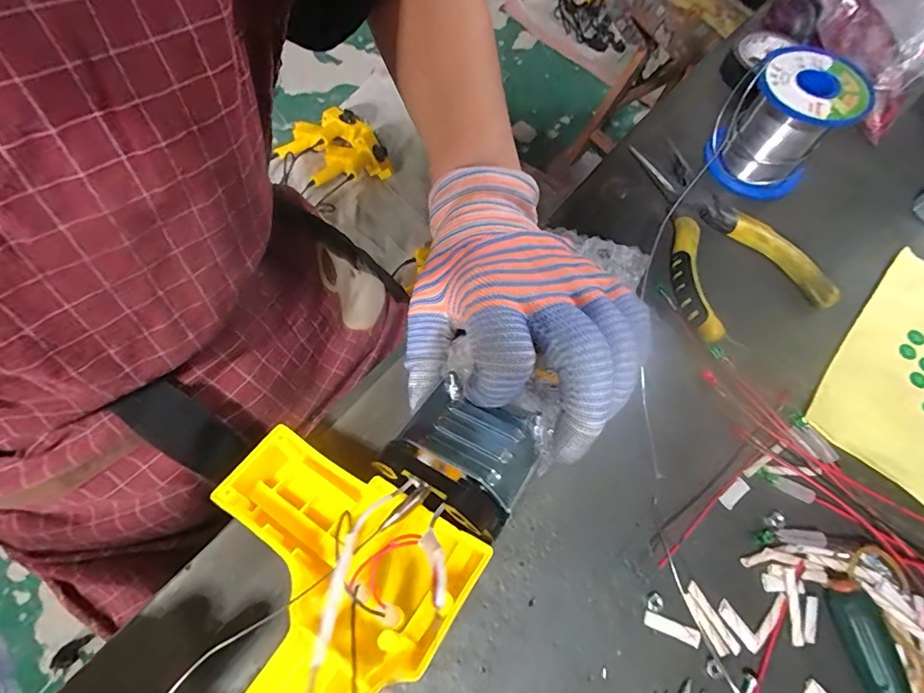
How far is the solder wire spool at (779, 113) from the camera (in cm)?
29.4
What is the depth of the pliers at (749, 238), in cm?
28.7
